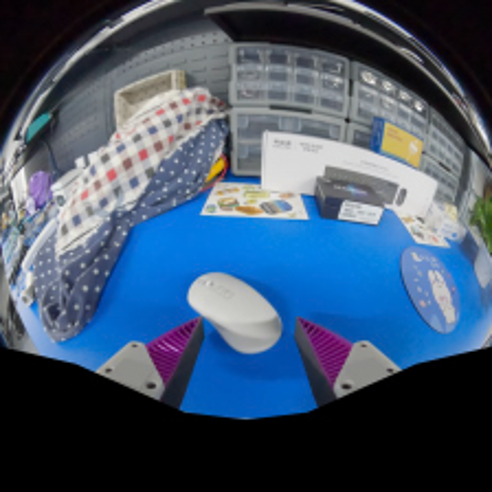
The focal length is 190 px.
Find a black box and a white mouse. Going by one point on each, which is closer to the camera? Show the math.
Black box: pixel (339, 200), depth ≈ 32.9 cm
White mouse: pixel (247, 321), depth ≈ 18.4 cm
Compare the depths: 18.4 < 32.9
Closer to the camera: white mouse
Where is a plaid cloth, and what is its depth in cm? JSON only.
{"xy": [124, 168], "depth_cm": 27.3}
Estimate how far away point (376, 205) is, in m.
0.319
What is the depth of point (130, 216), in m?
0.326
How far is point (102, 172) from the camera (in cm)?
25.1
